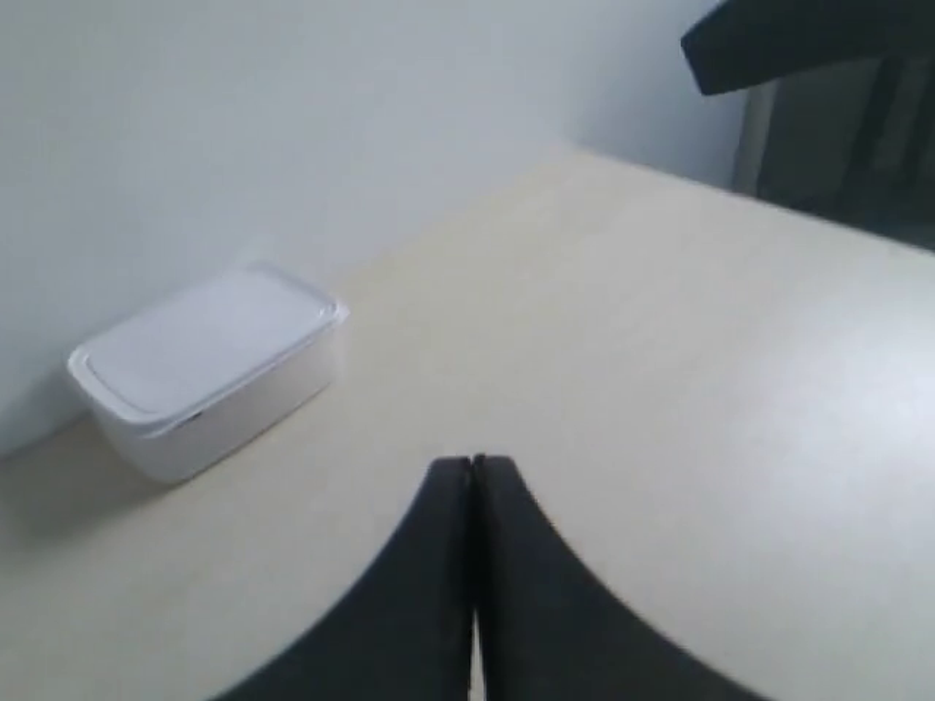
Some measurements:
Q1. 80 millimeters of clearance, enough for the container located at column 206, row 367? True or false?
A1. false

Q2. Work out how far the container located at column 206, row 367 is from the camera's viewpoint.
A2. 521 millimeters, roughly.

